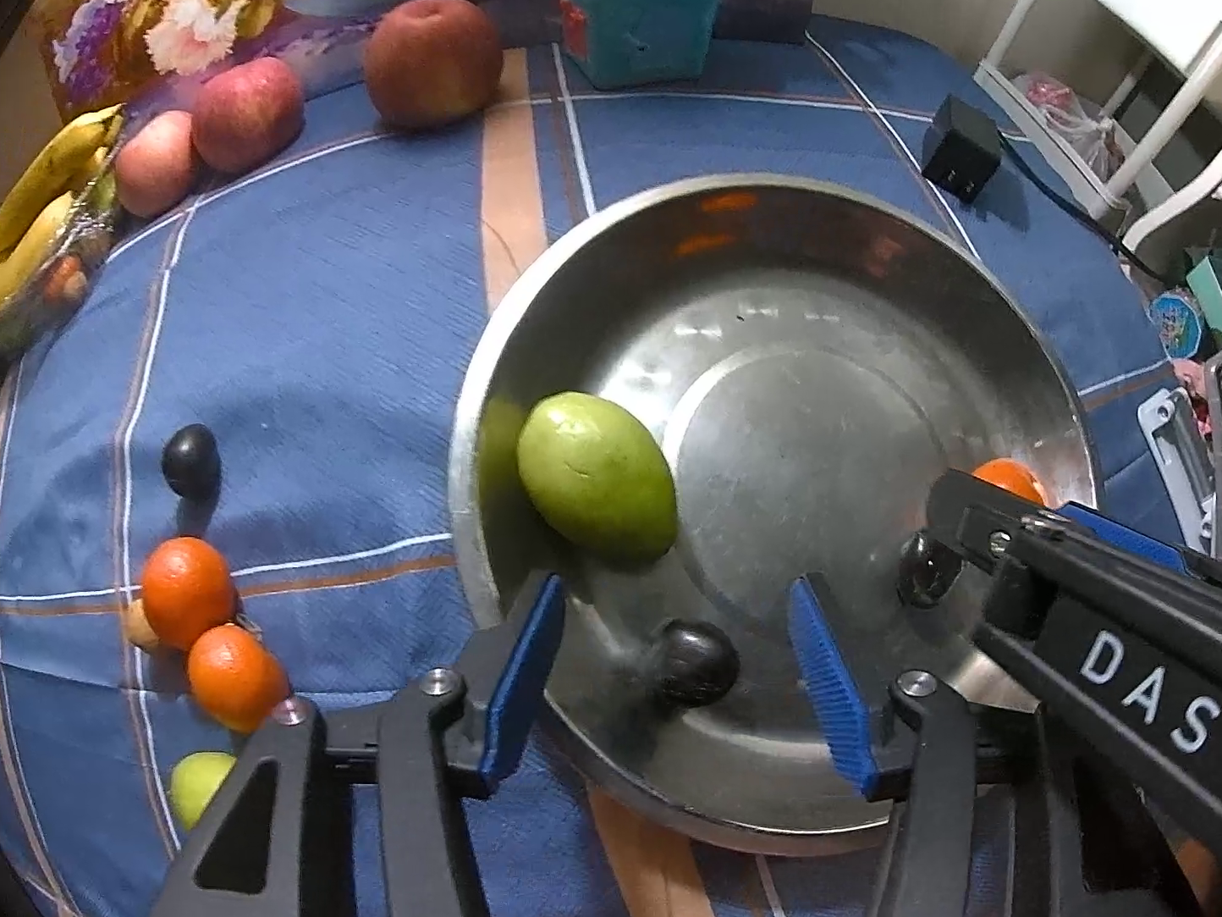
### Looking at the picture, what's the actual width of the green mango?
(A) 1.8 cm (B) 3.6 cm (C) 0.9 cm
B

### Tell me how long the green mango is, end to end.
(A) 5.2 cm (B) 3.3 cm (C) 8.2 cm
A

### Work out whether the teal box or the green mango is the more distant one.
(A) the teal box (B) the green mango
A

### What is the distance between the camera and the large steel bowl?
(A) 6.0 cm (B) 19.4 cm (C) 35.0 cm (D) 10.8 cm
B

